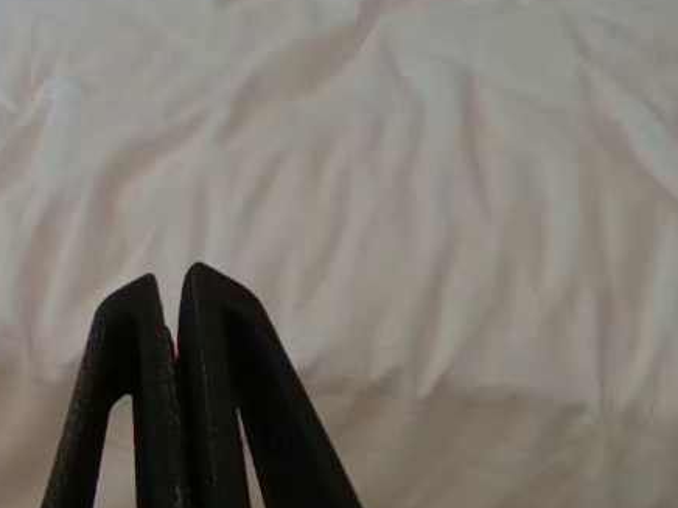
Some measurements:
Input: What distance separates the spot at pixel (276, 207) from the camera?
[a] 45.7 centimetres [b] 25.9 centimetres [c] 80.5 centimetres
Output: a
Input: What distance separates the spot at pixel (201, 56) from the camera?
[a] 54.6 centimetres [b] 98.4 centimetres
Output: a
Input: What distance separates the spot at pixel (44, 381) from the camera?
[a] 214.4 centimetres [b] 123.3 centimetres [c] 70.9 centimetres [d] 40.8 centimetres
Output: d
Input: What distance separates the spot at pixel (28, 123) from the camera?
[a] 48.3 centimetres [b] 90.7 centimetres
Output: a
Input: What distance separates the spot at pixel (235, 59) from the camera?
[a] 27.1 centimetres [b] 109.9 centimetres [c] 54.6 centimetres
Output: c
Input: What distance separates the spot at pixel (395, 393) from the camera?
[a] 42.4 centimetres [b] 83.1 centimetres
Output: a
